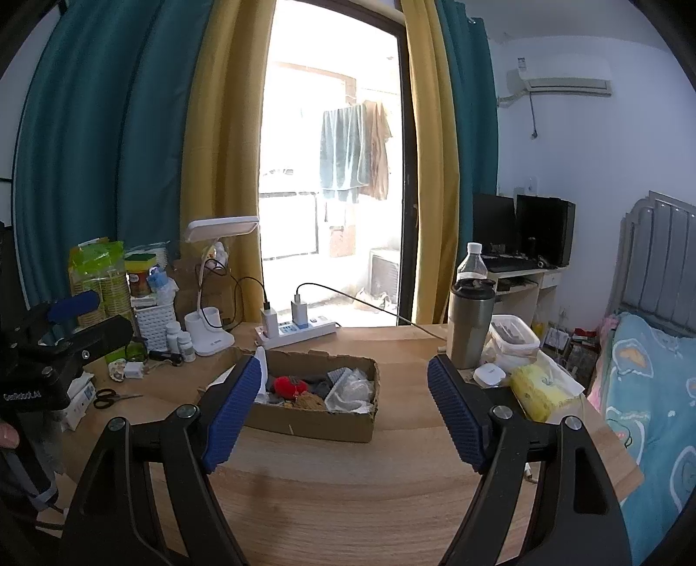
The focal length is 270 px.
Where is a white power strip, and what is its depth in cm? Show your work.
Position in the image: (291, 333)
Edges: (256, 339), (336, 325)
Span in pixels = √((336 - 256)² + (339 - 325)²) = 81 px
Real span ≈ 19.3 cm
Distance from the camera = focal length · real span / span in pixels = 270 · 19.3 / 81 = 64.3 cm
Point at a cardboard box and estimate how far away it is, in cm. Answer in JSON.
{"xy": [346, 427], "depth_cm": 30.7}
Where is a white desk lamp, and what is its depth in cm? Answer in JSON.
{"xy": [204, 323], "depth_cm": 55.0}
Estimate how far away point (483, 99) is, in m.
1.244
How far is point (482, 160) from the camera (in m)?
1.406
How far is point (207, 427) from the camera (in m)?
0.071
